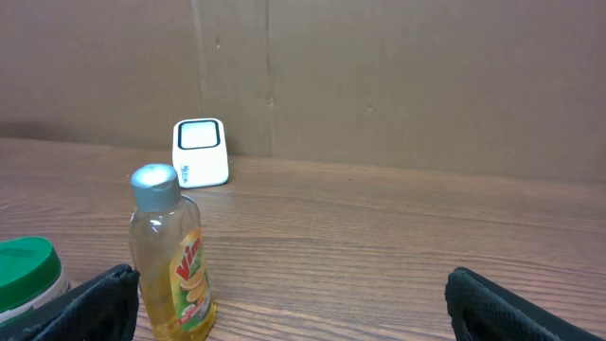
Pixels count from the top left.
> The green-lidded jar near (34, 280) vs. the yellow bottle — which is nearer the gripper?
The yellow bottle.
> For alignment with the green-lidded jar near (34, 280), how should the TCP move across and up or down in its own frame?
Left 18.7 cm, then down 8.8 cm.
